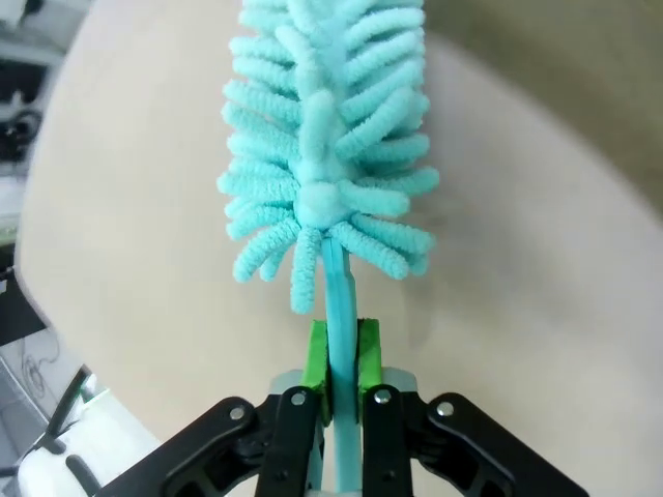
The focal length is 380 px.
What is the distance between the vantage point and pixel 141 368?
299 mm

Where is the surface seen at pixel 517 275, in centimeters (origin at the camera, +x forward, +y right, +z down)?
(19.8, 10.7, 1.2)

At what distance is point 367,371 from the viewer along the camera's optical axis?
115 mm

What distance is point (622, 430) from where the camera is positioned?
0.618ft

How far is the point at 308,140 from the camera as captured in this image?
101mm

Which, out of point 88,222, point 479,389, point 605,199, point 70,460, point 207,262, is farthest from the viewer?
point 70,460

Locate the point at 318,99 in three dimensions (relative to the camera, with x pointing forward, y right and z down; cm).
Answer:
(9.8, -0.4, -4.3)

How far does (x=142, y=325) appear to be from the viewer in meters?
0.286

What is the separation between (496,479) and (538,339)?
0.154 metres

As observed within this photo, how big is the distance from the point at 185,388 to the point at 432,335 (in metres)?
0.206

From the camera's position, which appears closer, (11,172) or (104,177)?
(104,177)

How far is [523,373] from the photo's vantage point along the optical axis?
0.674ft

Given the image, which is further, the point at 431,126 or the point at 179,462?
the point at 431,126

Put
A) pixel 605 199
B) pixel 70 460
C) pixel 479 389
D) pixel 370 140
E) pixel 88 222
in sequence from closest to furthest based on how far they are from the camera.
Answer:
pixel 370 140
pixel 605 199
pixel 479 389
pixel 88 222
pixel 70 460

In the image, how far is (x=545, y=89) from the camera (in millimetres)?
173

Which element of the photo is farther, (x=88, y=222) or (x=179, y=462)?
(x=88, y=222)

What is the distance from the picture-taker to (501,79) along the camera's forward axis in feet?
0.587

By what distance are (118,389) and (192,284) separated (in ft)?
0.556

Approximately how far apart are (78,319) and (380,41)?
37.0cm

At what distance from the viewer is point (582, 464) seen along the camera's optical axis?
7.90 inches

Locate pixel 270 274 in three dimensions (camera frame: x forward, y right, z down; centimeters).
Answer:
(13.2, -2.2, 0.7)

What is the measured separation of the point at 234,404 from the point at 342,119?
86mm

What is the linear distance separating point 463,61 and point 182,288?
0.798 ft
